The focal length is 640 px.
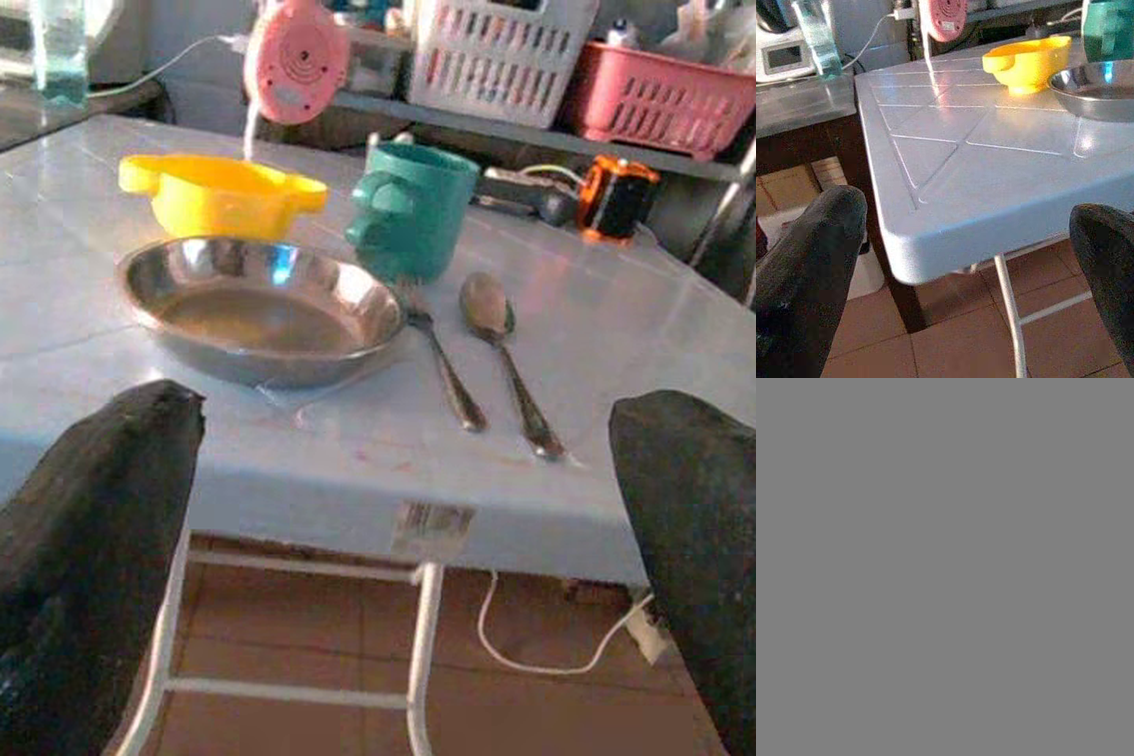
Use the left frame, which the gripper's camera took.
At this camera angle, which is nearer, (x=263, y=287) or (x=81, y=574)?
(x=81, y=574)

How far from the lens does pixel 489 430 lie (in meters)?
0.34

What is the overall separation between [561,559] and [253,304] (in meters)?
0.23

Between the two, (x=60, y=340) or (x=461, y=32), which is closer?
(x=60, y=340)

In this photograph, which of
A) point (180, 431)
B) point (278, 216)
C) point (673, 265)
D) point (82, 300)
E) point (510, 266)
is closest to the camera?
point (180, 431)

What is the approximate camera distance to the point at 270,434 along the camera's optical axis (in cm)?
29.3

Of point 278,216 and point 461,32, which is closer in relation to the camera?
point 278,216

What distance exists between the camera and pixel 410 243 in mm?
468

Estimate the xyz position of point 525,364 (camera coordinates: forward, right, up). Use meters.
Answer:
(0.420, 0.095, 0.009)

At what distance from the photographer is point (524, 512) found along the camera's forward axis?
290mm

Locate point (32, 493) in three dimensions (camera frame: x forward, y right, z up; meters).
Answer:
(0.065, -0.036, -0.012)

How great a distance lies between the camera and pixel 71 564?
6.0 centimetres

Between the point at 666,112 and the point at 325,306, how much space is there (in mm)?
766

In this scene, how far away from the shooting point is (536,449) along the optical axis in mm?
329

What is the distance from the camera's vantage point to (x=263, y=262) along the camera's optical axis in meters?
0.42

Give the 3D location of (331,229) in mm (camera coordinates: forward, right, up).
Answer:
(583, -43, 136)

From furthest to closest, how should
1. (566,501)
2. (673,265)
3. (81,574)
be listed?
(673,265), (566,501), (81,574)

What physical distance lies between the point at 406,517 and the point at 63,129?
70.6 centimetres

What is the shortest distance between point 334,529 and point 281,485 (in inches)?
1.31

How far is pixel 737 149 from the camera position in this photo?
1.00m

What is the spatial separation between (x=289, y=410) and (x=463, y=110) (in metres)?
0.74

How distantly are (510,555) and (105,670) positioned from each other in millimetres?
255

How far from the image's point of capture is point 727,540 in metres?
0.07
